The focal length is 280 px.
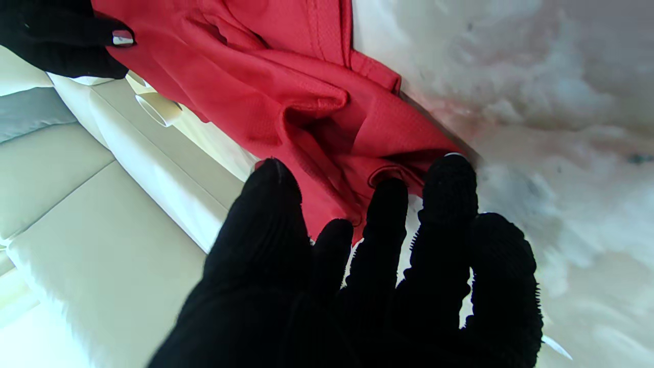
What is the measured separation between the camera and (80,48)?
0.878ft

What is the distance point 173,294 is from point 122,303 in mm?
78

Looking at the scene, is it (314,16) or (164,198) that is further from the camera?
(164,198)

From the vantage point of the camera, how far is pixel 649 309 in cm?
10.1

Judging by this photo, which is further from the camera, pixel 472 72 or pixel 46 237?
pixel 46 237

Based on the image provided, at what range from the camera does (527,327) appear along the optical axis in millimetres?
89

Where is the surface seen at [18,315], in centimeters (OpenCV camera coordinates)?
(-50.5, 20.4, 44.0)

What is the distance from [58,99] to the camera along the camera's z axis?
25.22 inches

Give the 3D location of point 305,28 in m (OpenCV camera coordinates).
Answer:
(-0.012, -0.077, 0.134)

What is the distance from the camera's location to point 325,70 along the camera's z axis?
0.138 m

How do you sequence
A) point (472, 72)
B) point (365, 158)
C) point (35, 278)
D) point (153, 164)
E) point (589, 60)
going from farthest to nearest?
point (153, 164) > point (35, 278) > point (365, 158) > point (472, 72) > point (589, 60)

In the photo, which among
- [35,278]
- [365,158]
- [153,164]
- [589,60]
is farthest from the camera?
[153,164]

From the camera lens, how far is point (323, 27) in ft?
0.417

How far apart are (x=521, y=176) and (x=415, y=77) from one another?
58mm

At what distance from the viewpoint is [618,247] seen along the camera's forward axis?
9.7cm

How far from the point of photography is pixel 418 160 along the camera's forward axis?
0.449 feet

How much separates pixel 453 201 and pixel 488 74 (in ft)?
0.148

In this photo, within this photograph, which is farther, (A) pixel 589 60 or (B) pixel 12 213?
(B) pixel 12 213

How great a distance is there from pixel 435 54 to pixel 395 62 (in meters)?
0.020

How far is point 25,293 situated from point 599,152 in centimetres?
72.0

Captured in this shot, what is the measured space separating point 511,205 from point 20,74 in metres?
1.022

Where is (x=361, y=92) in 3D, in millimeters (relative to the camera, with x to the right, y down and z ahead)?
(15, -45, 132)

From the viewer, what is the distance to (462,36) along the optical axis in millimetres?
94
